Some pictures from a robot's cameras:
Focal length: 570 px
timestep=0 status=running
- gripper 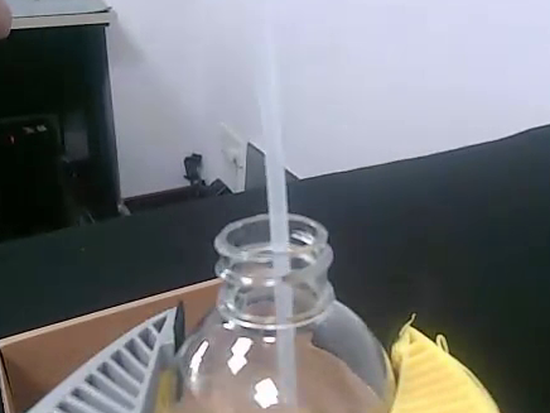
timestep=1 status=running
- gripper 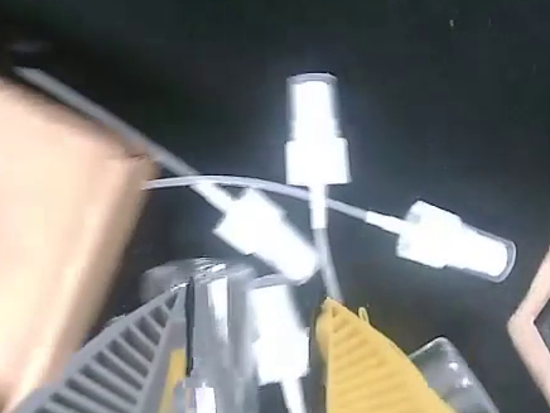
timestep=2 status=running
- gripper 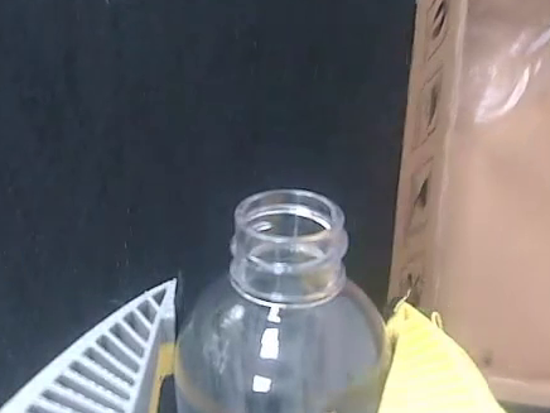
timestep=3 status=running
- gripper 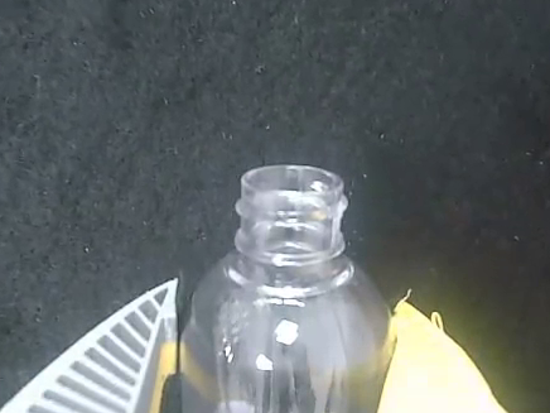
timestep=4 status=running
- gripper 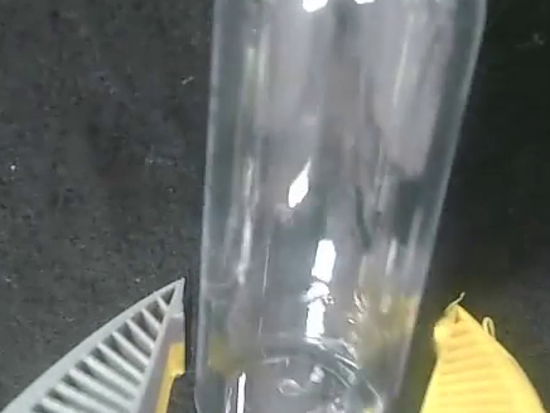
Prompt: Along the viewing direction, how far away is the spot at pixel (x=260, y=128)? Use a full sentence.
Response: From the lens, the spot at pixel (x=260, y=128) is about 10.2cm away.

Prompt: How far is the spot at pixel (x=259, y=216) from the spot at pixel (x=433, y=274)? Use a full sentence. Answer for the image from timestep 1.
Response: The segment joining the spot at pixel (x=259, y=216) and the spot at pixel (x=433, y=274) has a length of 8.3cm.

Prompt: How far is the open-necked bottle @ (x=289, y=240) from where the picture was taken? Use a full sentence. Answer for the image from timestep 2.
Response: From where the picture was taken, the open-necked bottle @ (x=289, y=240) is about 10.6cm away.

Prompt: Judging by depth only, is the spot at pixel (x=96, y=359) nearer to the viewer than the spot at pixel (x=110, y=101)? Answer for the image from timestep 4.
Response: Yes.

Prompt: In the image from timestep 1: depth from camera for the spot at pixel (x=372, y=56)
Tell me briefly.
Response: The spot at pixel (x=372, y=56) is at a depth of 25.8cm.

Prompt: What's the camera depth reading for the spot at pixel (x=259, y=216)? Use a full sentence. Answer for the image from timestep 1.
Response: The camera sees the spot at pixel (x=259, y=216) at a depth of 26.1cm.

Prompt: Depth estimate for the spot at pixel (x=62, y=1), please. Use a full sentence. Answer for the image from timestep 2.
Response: Judging by eye, the spot at pixel (x=62, y=1) is 23.7cm from the camera.

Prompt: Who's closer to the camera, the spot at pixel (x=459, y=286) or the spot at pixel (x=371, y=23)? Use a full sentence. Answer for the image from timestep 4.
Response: Between the spot at pixel (x=459, y=286) and the spot at pixel (x=371, y=23), the one closer to the camera is the spot at pixel (x=371, y=23).

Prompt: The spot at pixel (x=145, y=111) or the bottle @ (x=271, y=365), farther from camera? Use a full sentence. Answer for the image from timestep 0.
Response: Ranking the spot at pixel (x=145, y=111) and the bottle @ (x=271, y=365) by depth, the farther comes out as the spot at pixel (x=145, y=111).

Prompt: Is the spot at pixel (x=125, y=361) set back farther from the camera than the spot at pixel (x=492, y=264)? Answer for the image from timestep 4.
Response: No.

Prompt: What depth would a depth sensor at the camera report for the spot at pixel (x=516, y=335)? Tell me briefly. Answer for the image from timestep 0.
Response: The depth of the spot at pixel (x=516, y=335) is 41.9cm.

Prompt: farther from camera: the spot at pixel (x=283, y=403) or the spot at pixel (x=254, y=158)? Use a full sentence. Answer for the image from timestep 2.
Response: Measured from the camera, the farther of the spot at pixel (x=283, y=403) and the spot at pixel (x=254, y=158) is the spot at pixel (x=254, y=158).

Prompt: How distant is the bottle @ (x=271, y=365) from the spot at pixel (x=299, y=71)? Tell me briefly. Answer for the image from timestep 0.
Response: The spot at pixel (x=299, y=71) and the bottle @ (x=271, y=365) are 126.7cm apart.

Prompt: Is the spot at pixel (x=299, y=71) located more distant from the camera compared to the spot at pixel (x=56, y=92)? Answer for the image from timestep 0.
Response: No.

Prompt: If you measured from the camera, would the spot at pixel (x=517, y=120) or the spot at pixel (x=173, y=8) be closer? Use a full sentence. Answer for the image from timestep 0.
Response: Weighing the spot at pixel (x=517, y=120) against the spot at pixel (x=173, y=8) for camera distance, the nearer is the spot at pixel (x=517, y=120).

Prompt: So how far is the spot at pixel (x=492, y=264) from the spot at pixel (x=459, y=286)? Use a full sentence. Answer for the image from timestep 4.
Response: The straight-line distance between the spot at pixel (x=492, y=264) and the spot at pixel (x=459, y=286) is 0.9cm.

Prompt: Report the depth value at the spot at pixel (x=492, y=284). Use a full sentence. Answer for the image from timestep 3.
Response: In camera coordinates, the spot at pixel (x=492, y=284) has a depth of 17.7cm.

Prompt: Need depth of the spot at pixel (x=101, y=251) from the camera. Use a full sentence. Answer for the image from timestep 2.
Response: Measured from the camera, the spot at pixel (x=101, y=251) is 21.4cm away.

